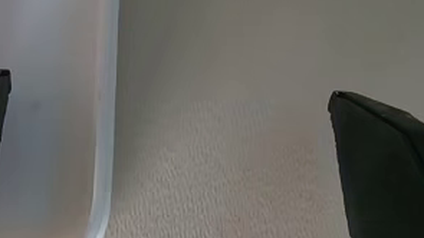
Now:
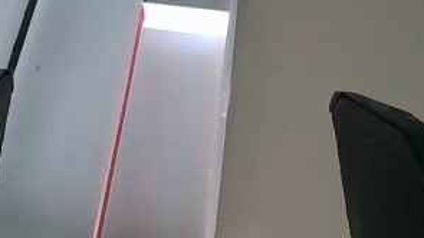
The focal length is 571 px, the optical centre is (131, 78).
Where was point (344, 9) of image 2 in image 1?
out of view
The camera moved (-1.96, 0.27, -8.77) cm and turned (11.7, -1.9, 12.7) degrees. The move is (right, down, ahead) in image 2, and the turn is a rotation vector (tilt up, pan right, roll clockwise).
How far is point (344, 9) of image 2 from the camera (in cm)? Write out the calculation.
Same point in image 1: out of view, so can't triangulate
Estimated depth ≈ 25.3 cm
